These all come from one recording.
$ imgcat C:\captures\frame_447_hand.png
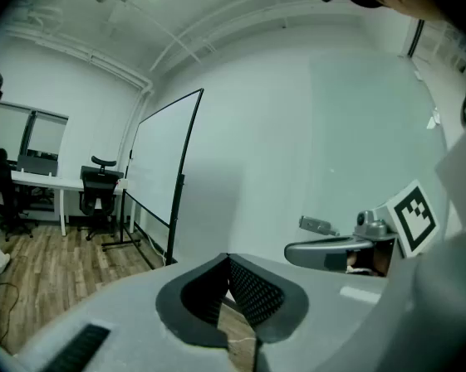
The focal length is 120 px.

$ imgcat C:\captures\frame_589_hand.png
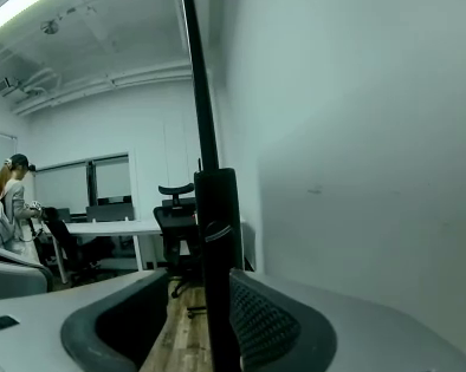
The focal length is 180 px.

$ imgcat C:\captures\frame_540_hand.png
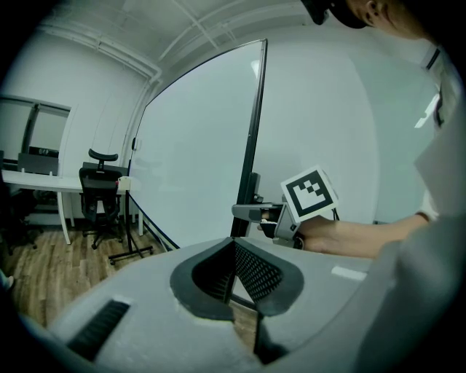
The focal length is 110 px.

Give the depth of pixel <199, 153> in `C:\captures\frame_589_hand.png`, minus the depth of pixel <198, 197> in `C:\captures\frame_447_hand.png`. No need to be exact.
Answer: 4 ft
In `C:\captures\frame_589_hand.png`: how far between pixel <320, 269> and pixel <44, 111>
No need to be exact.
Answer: approx. 15 ft
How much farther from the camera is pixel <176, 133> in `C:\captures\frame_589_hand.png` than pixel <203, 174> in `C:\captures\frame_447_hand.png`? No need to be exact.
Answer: 4 ft
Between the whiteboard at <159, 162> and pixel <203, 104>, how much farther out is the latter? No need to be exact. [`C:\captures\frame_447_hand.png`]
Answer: approx. 2 ft
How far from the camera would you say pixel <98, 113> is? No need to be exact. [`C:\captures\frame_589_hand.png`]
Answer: approx. 7 ft
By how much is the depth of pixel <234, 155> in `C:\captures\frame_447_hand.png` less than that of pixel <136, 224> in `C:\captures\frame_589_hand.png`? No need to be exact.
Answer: 3 ft
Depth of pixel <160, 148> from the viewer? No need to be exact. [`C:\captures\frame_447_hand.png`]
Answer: approx. 3 ft
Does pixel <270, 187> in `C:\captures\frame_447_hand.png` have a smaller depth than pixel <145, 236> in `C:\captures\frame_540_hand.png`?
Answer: yes
